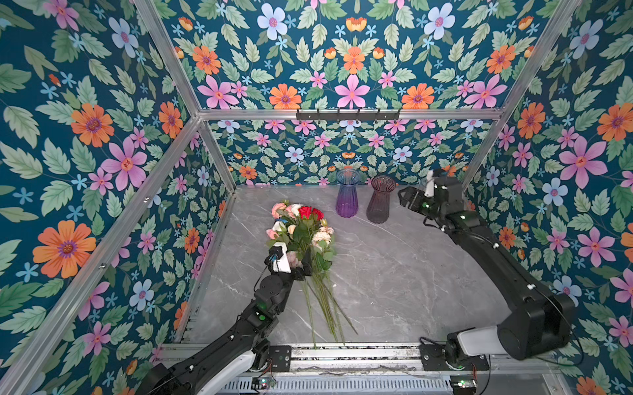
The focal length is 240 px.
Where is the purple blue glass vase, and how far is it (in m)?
(346, 197), 0.998 m
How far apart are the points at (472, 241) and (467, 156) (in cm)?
74.5
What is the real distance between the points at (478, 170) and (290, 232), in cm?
91.8
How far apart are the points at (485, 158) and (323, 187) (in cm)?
76.2
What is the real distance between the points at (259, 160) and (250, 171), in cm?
9.6
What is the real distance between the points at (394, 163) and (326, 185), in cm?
35.6
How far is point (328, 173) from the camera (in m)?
1.20
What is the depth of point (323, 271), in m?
0.93
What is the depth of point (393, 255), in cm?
98.5
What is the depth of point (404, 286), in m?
0.90
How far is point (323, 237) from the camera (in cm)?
94.0
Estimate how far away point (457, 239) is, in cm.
57.0
